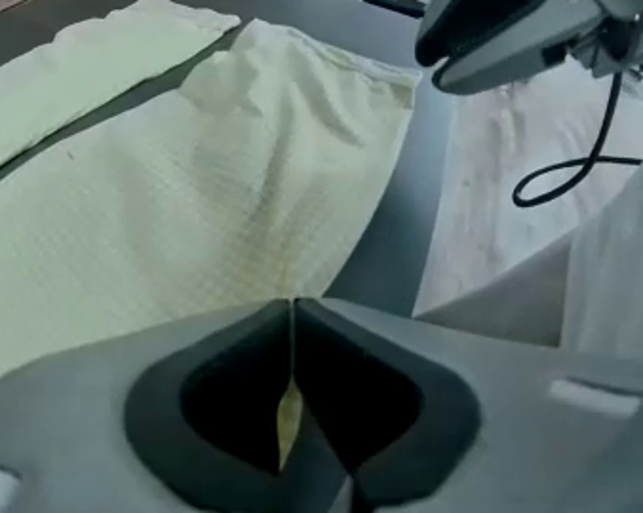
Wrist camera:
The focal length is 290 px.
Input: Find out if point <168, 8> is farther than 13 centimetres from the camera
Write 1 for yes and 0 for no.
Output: 1
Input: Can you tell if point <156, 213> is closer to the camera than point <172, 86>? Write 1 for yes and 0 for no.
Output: 1
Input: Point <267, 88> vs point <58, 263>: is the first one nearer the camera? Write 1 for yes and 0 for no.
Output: 0
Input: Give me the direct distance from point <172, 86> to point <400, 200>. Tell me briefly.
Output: About 21.7 centimetres, straight-line.
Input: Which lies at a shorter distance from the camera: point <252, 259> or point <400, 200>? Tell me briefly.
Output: Going with point <252, 259>.
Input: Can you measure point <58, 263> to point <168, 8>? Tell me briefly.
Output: About 37.7 centimetres, straight-line.
